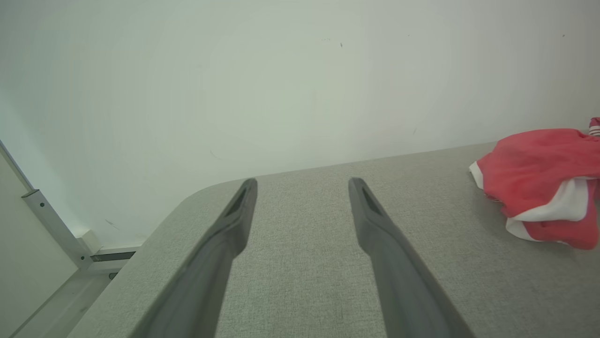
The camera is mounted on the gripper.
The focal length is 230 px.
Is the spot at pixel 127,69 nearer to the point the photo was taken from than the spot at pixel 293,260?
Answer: no
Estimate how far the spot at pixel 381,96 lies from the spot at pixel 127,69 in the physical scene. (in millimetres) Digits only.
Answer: 684
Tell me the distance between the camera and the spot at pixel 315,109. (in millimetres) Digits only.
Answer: 618
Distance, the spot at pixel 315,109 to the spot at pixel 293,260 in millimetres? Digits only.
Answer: 448
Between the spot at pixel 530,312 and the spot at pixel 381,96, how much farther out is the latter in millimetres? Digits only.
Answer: 413
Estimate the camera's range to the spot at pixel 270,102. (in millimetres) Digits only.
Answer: 615
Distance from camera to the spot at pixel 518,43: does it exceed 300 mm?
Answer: yes
